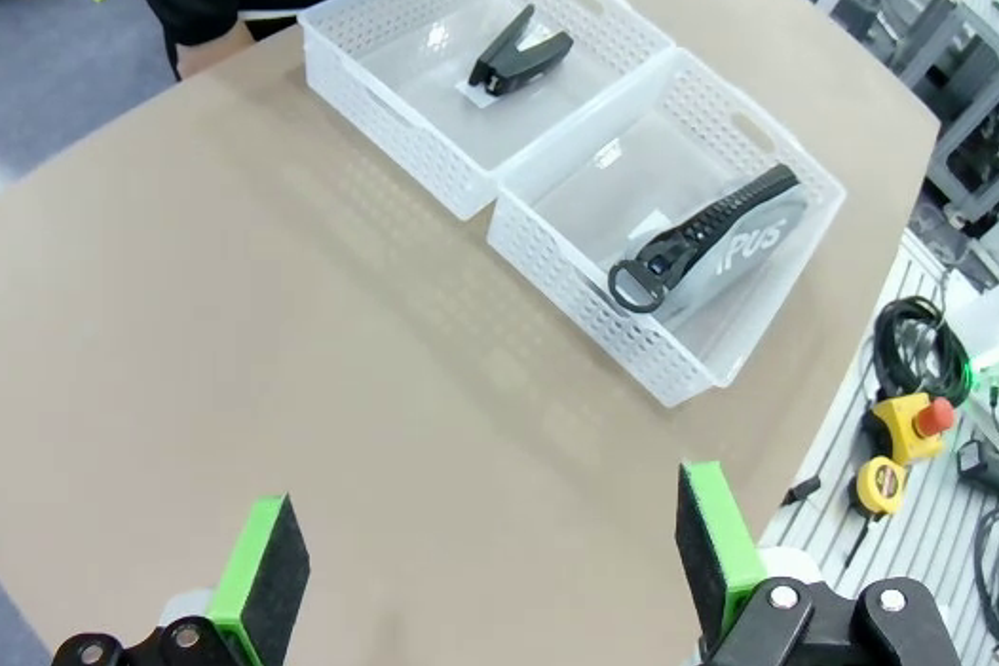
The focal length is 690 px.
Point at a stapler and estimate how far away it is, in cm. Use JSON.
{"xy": [506, 67], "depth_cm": 59.9}
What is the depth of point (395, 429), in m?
0.449
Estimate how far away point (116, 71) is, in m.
1.731
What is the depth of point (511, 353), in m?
0.495
